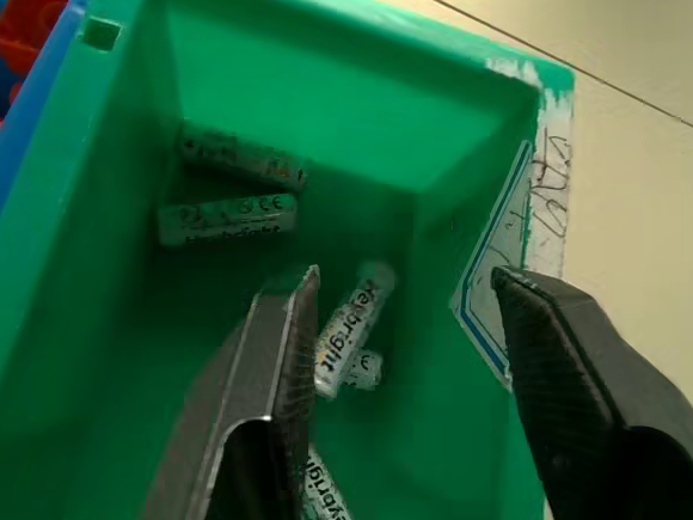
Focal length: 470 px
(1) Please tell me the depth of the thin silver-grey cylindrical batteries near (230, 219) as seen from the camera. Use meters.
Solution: 0.174
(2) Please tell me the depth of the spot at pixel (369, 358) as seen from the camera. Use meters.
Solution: 0.182
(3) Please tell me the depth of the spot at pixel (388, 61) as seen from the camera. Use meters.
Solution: 0.130
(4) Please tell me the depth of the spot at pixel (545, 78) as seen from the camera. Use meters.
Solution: 0.133
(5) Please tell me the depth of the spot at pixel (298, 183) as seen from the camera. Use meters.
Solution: 0.190
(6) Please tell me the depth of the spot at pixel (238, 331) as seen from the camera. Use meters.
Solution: 0.072
